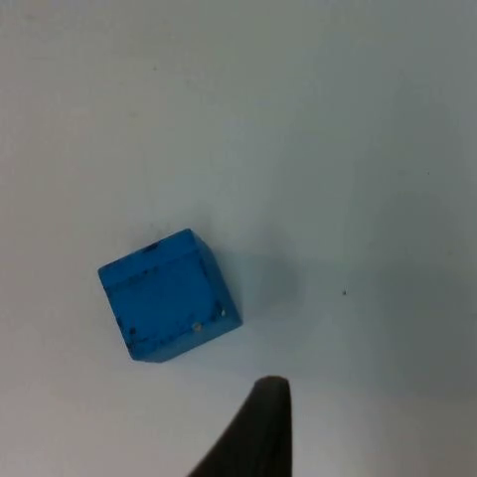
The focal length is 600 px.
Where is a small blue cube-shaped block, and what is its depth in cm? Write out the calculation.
Location: (169, 295)
Opposite edges: (146, 247), (191, 348)
Span in pixels = sqrt((191 - 146)**2 + (348 - 247)**2) = 111 px
Physical span ~ 5.9 cm
Distance = focal length * physical span / span in pixels = 600 * 5.9 / 111 = 31.9 cm
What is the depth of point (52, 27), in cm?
39.2
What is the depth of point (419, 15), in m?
0.381
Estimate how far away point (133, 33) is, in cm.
38.8
